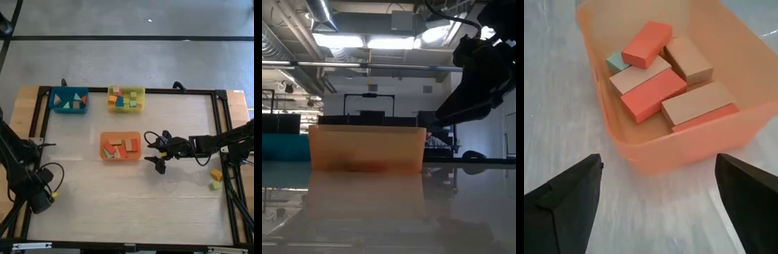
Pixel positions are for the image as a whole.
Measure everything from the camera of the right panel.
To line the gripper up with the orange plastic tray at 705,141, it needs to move 3.8 cm right.
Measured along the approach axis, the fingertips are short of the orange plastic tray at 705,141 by 4.7 cm.
